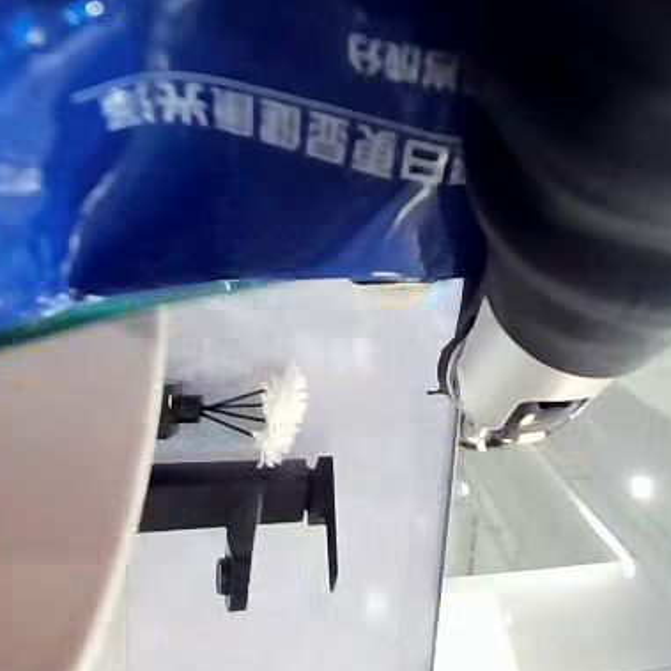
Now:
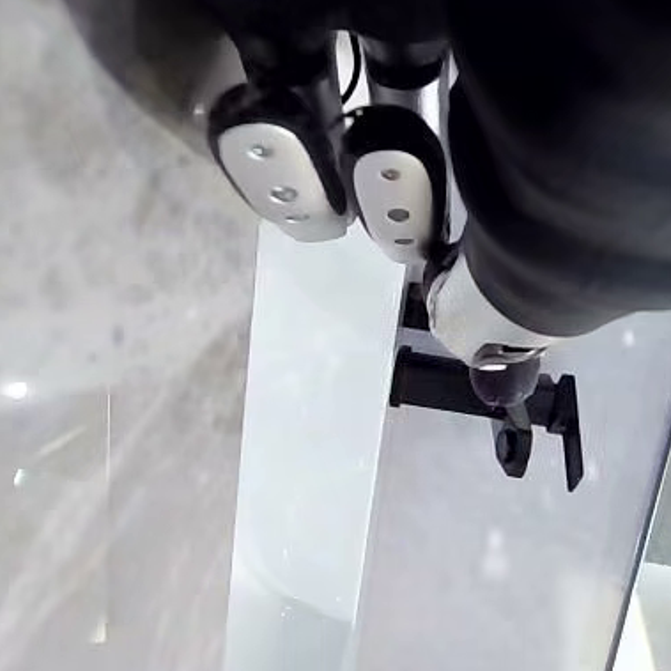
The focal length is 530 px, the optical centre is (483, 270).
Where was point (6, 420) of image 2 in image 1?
out of view
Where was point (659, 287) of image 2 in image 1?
on the gripper
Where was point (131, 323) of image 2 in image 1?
out of view
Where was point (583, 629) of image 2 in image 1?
out of view
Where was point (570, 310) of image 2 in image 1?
on the gripper
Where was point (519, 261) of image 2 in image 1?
on the gripper
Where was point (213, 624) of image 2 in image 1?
out of view
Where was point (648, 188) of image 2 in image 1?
on the gripper
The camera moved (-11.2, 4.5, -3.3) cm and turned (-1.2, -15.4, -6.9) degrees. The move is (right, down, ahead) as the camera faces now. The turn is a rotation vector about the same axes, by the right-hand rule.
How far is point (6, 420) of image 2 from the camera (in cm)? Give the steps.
Match in image 1: out of view, so can't triangulate
Depth ≈ 7.2 cm
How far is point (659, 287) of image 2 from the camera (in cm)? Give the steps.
Match in image 1: it moves with the camera, so can't triangulate
Depth ≈ 7.9 cm
